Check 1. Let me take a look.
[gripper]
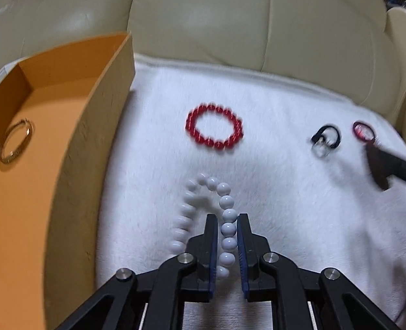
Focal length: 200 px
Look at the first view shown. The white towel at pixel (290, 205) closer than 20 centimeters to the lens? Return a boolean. true
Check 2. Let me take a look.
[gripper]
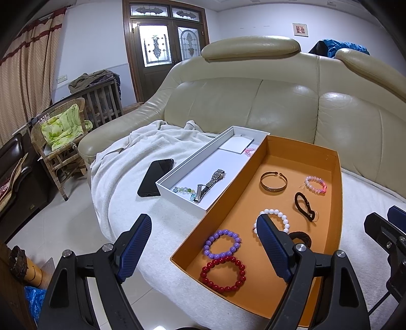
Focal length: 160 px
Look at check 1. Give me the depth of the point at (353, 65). 28.0 centimeters
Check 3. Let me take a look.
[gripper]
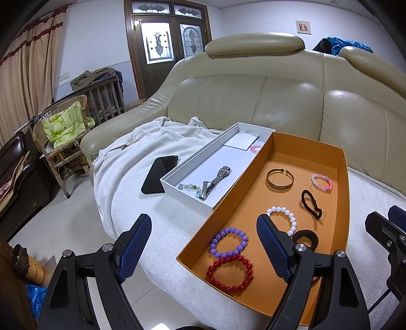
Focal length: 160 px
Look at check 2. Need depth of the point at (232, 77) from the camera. 60.9 centimeters
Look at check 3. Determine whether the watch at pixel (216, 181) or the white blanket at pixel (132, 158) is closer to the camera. the watch
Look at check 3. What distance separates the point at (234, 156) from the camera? 40.1 centimeters
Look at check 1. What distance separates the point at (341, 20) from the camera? 24.5 centimeters
